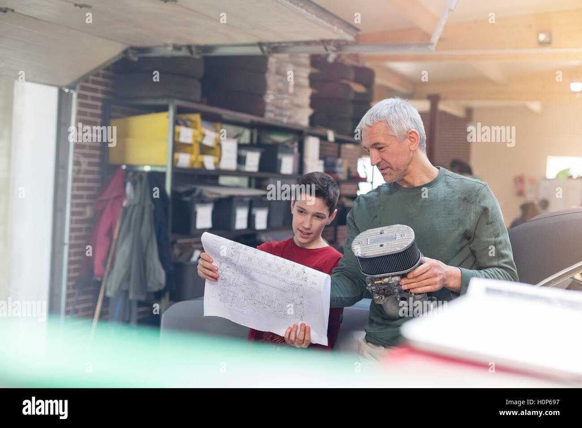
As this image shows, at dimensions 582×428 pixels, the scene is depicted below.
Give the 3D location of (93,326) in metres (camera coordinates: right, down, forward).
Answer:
(-1.53, 0.87, 3.86)

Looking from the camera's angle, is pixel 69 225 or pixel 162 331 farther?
pixel 69 225

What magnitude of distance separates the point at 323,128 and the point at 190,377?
13.5 ft

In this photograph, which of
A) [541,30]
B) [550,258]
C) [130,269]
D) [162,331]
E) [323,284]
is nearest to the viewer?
[323,284]

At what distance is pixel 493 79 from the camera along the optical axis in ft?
31.0

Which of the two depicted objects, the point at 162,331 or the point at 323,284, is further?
the point at 162,331

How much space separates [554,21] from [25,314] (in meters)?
5.87

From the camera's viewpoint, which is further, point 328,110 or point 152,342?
point 328,110

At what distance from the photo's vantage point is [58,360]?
11.6 ft

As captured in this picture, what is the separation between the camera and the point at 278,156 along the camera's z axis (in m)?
5.01

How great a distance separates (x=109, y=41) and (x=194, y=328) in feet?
6.73

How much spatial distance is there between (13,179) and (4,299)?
2.85 feet

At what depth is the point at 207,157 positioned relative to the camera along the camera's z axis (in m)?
4.18

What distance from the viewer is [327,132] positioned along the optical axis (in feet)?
19.1

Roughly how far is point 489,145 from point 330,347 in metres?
12.5

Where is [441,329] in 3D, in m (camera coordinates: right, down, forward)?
(0.19, 0.14, 0.61)

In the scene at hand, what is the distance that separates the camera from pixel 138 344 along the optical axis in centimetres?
394

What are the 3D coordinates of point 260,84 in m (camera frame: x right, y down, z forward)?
(-0.29, -1.24, 4.76)

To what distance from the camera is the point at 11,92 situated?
3.71 m

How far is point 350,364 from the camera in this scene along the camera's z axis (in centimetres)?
195

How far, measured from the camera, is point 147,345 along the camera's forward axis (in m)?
3.98

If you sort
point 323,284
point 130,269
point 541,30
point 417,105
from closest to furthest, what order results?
point 323,284 → point 130,269 → point 541,30 → point 417,105

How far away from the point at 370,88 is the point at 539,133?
8398 mm
